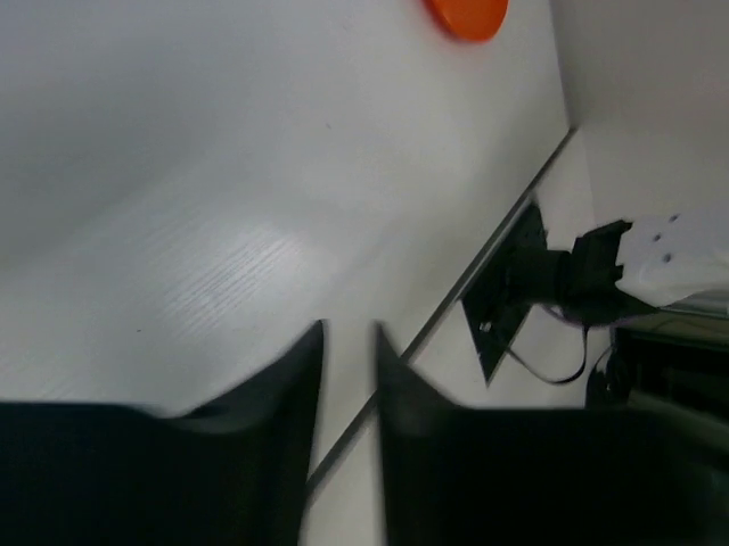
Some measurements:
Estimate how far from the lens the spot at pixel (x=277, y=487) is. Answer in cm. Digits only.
8.2
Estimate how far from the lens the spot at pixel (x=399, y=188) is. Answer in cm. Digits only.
35.7
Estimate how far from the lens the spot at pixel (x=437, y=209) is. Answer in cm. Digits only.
39.9
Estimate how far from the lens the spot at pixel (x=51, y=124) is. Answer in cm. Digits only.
18.7
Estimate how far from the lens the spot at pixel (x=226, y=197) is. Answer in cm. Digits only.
24.8
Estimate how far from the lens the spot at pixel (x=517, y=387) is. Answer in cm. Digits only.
54.9
